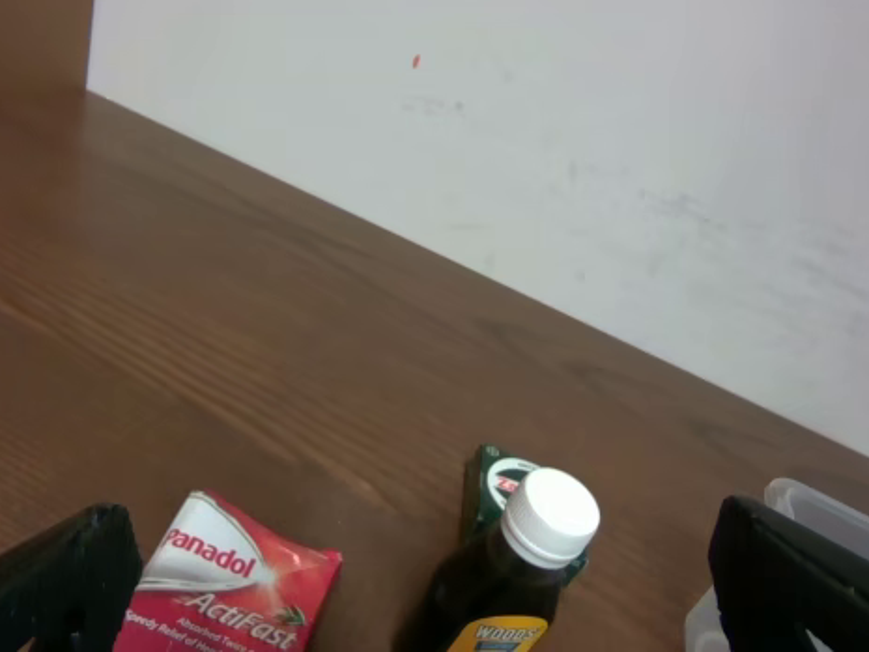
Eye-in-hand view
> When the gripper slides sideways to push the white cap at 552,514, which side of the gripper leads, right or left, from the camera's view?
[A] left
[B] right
B
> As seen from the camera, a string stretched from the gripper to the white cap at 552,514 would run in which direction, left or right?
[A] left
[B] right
B
